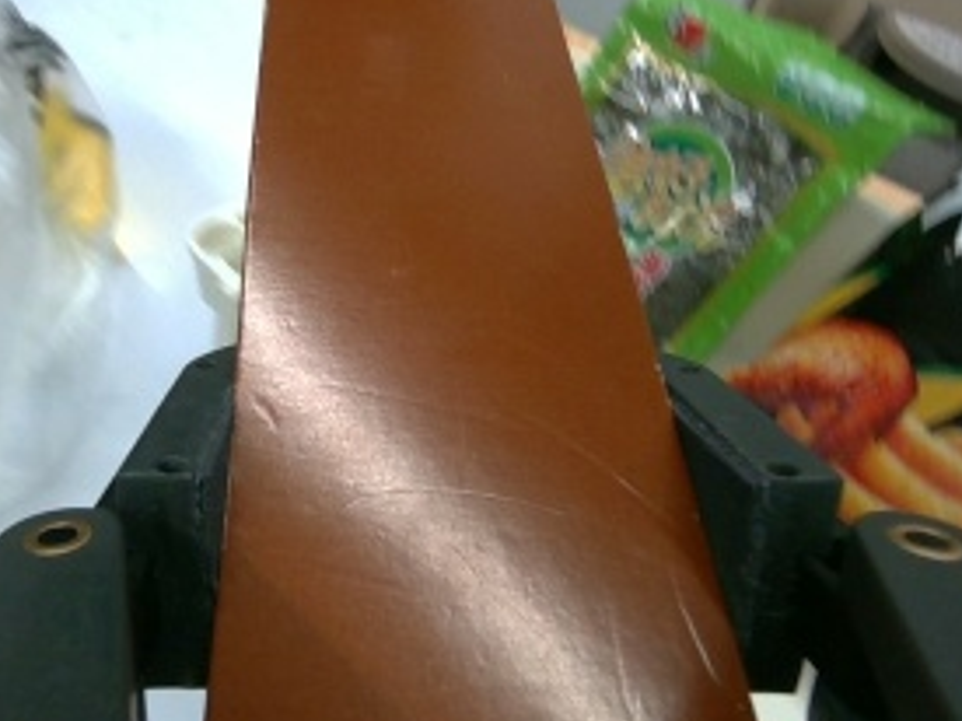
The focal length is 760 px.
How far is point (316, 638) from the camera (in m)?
0.07
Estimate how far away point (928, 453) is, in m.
0.19
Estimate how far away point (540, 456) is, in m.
0.08
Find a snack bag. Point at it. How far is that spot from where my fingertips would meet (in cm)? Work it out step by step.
Where the fingertips would meet: at (433, 397), depth ≈ 11.2 cm
Snack bag: at (746, 124), depth ≈ 25.7 cm
Ahead = object depth − fingertip depth = 25.7 − 11.2 = 14.5 cm
Right of the fingertips ≈ 11.8 cm
Down from the fingertips ≈ -8.4 cm
Total distance = √(ahead² + right² + down²) = √(14.5² + 11.8² + (-8.4)²) = 20.5 cm
